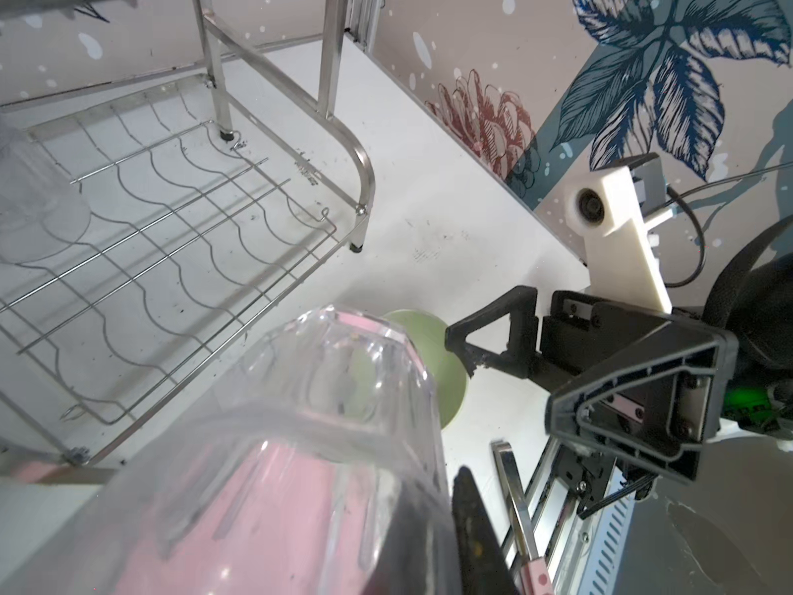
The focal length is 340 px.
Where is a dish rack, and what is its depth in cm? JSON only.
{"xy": [218, 215], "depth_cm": 40.8}
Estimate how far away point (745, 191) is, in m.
0.486
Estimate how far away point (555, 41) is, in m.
0.522
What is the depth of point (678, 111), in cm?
48.1
